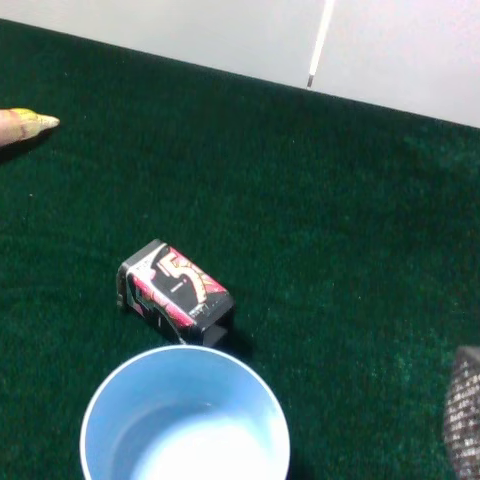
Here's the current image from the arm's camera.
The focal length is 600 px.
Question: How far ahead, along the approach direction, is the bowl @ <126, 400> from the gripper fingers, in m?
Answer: 0.20

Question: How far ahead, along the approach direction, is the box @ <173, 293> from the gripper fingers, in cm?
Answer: 27

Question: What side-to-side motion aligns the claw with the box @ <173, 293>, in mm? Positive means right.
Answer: -18

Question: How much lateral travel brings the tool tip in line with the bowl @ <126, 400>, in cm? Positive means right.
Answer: -4

